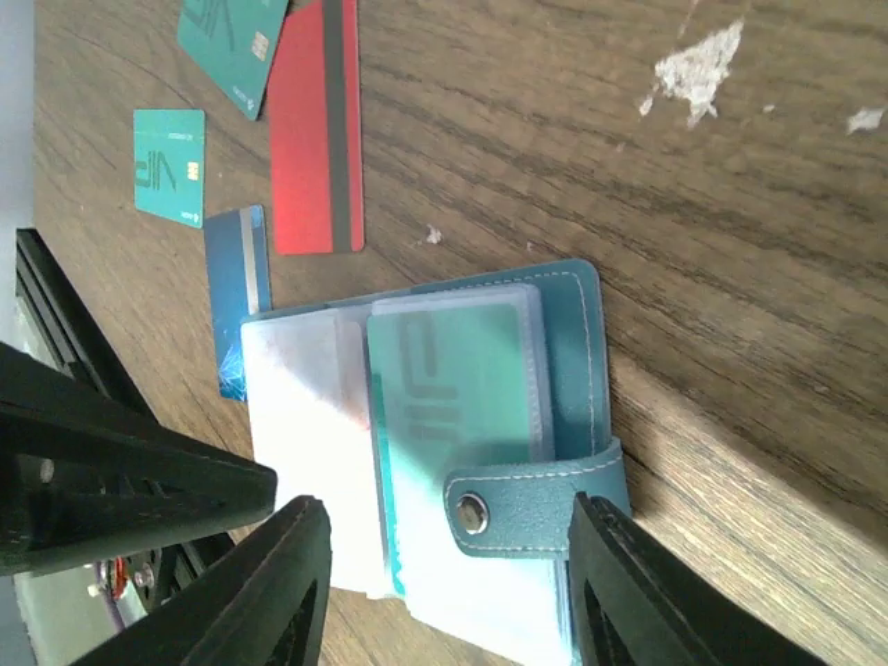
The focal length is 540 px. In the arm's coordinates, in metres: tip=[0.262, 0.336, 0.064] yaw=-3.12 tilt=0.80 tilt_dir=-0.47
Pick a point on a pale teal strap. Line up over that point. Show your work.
Pale teal strap: at (525, 500)
Where the gripper would land: (546, 480)
Error right in the picture ~ -0.005 m
Error up in the picture ~ -0.006 m
Picture right, in the arm's axes = (cos(yaw), sin(yaw)) = (cos(-3.12), sin(-3.12)) = (-1.000, -0.022)
Picture up, in the arm's axes = (-sin(yaw), cos(yaw)) = (0.022, -1.000)
Move = error right * picture right + error up * picture up = -0.005 * (-1.000, -0.022) + (-0.006) * (0.022, -1.000) = (0.005, 0.006) m
Goal = tip + move = (0.262, 0.336) + (0.005, 0.006) = (0.267, 0.342) m
Distance to move = sqrt(0.005**2 + 0.006**2) = 0.008 m
Lined up before the move (within 0.02 m)? 0.008 < 0.02, so yes
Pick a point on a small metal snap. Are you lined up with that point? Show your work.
Small metal snap: at (473, 514)
Where the gripper would land: (546, 480)
Error right in the picture ~ -0.018 m
Error up in the picture ~ -0.012 m
Picture right, in the arm's axes = (cos(yaw), sin(yaw)) = (cos(-3.12), sin(-3.12)) = (-1.000, -0.022)
Picture up, in the arm's axes = (-sin(yaw), cos(yaw)) = (0.022, -1.000)
Move = error right * picture right + error up * picture up = -0.018 * (-1.000, -0.022) + (-0.012) * (0.022, -1.000) = (0.018, 0.012) m
Goal = tip + move = (0.262, 0.336) + (0.018, 0.012) = (0.280, 0.348) m
Distance to move = sqrt(0.018**2 + 0.012**2) = 0.022 m
Lined up (within 0.02 m)? 0.022 >= 0.02, so no
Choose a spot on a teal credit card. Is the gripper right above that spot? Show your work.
Teal credit card: at (229, 35)
Where the gripper would land: (546, 480)
Error right in the picture ~ -0.163 m
Error up in the picture ~ 0.147 m
Picture right, in the arm's axes = (cos(yaw), sin(yaw)) = (cos(-3.12), sin(-3.12)) = (-1.000, -0.022)
Picture up, in the arm's axes = (-sin(yaw), cos(yaw)) = (0.022, -1.000)
Move = error right * picture right + error up * picture up = -0.163 * (-1.000, -0.022) + 0.147 * (0.022, -1.000) = (0.166, -0.143) m
Goal = tip + move = (0.262, 0.336) + (0.166, -0.143) = (0.428, 0.193) m
Distance to move = sqrt(0.166**2 + (-0.143)**2) = 0.219 m
Lined up (within 0.02 m)? 0.219 >= 0.02, so no
